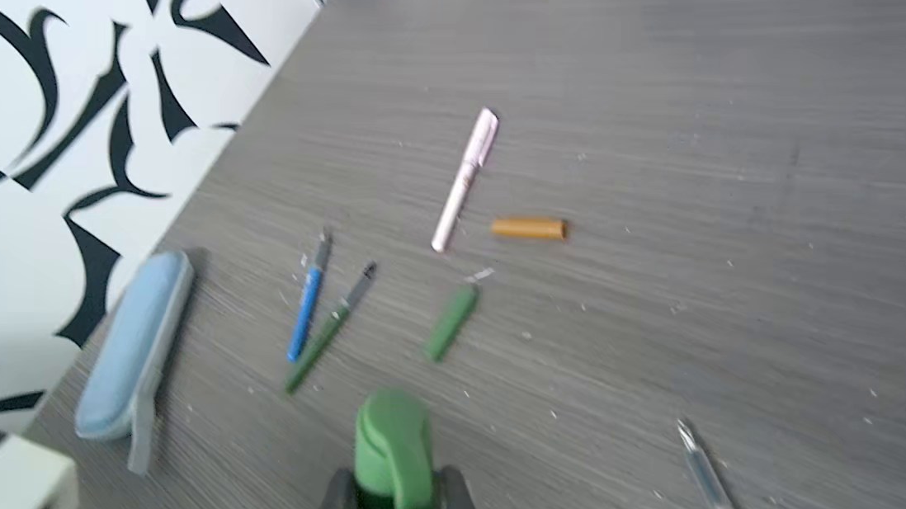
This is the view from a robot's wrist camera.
Question: As seen in the frame, should the blue pen @ (x=323, y=253) be carried up or down to reach the pink pen @ (x=482, y=137)?
Answer: up

Question: From the camera's view, to reach the blue pen @ (x=323, y=253), which way must the pink pen @ (x=482, y=137) travel horizontally?
Answer: left

Question: In the direction the gripper is pointing, would moving 500 millimeters leave the fingertips short of the blue pen @ (x=323, y=253)? True or false?
Answer: False.

